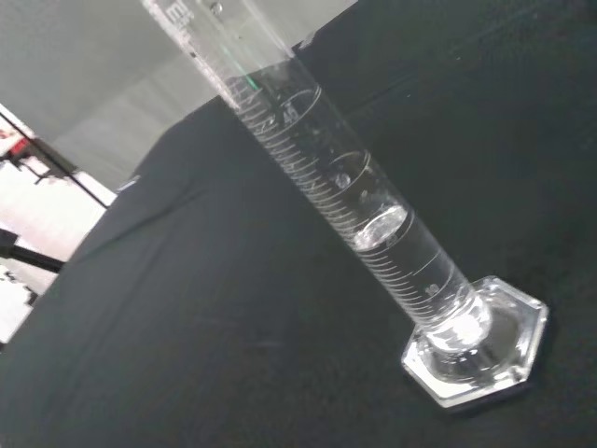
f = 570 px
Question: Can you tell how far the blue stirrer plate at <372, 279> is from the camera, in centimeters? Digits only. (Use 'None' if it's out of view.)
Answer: None

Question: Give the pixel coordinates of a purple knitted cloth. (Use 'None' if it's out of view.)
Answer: None

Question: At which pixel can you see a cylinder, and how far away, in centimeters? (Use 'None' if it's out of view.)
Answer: <354, 201>, 19.5 cm

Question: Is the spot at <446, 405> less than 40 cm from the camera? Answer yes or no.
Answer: Yes

